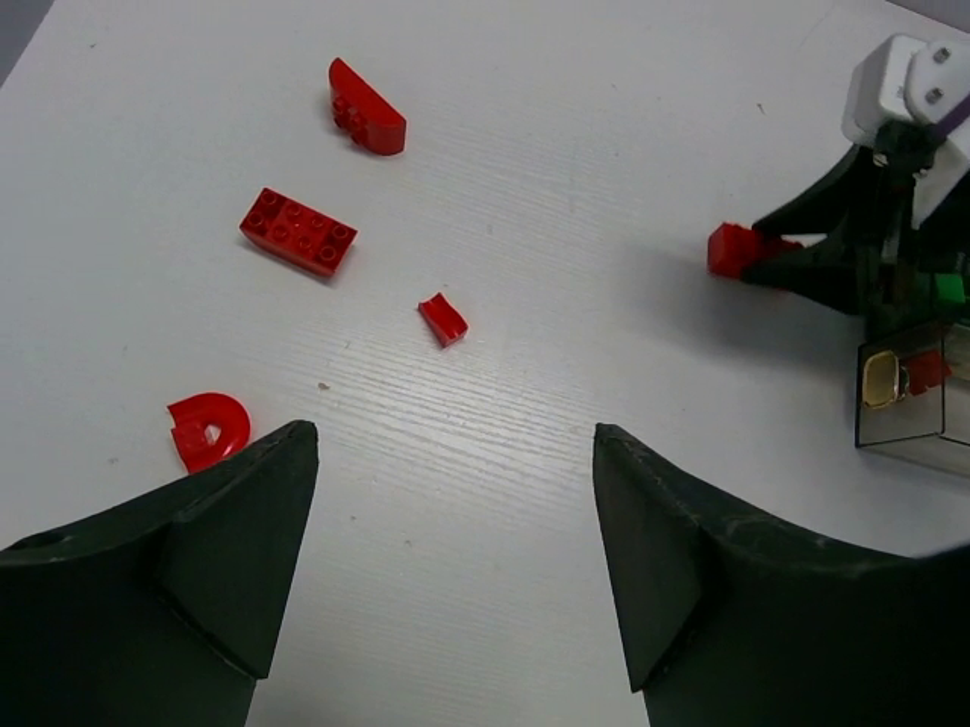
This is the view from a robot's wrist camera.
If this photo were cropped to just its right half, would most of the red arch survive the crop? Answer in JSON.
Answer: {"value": "no"}
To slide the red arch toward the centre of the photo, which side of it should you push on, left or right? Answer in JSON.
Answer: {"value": "left"}
